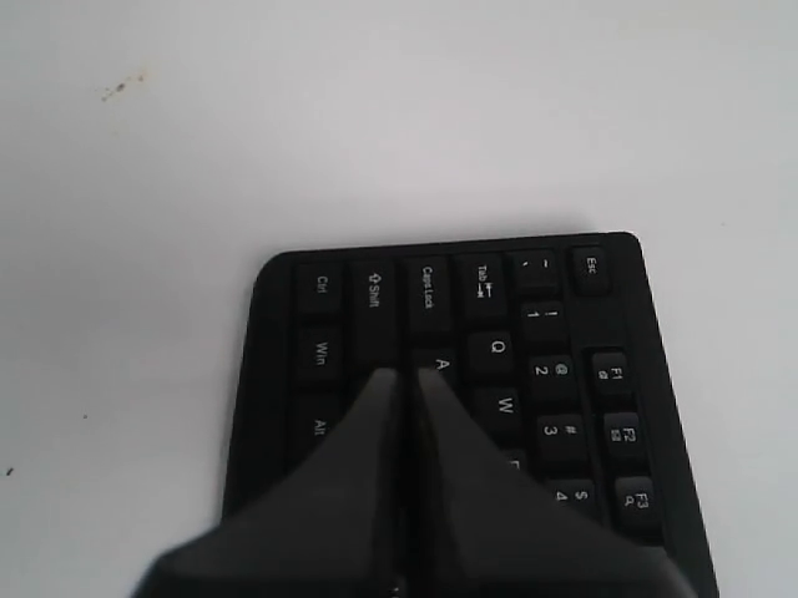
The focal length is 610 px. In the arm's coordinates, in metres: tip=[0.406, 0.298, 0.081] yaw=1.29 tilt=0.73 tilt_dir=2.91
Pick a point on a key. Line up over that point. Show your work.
Key: pixel (372, 277)
Spot straight below the gripper: (406, 475)
Offset right in the picture ≈ -0.013 m
Offset up in the picture ≈ 0.065 m
Picture right, in the arm's axes = (cos(yaw), sin(yaw)) = (cos(1.29), sin(1.29)) = (0.277, 0.961)
Picture up, in the arm's axes = (-sin(yaw), cos(yaw)) = (-0.961, 0.277)
Move = offset right × picture right + offset up × picture up = -0.013 × (0.277, 0.961) + 0.065 × (-0.961, 0.277) = (-0.066, 0.006) m
Target = tip + move = (0.406, 0.298) + (-0.066, 0.006) = (0.340, 0.304) m
Length of the move = √((-0.066)² + 0.006²) = 0.066 m
Lined up before the move (within 0.02 m)? 0.066 ≥ 0.02, so no
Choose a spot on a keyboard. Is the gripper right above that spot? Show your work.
Keyboard: pixel (539, 329)
Spot straight below the gripper: (406, 475)
Offset right in the picture ≈ 0.044 m
Offset up in the picture ≈ 0.046 m
Picture right, in the arm's axes = (cos(yaw), sin(yaw)) = (cos(1.29), sin(1.29)) = (0.277, 0.961)
Picture up, in the arm's axes = (-sin(yaw), cos(yaw)) = (-0.961, 0.277)
Move = offset right × picture right + offset up × picture up = 0.044 × (0.277, 0.961) + 0.046 × (-0.961, 0.277) = (-0.032, 0.055) m
Target = tip + move = (0.406, 0.298) + (-0.032, 0.055) = (0.374, 0.353) m
Length of the move = √((-0.032)² + 0.055²) = 0.064 m
Lined up (within 0.02 m)? 0.064 ≥ 0.02, so no
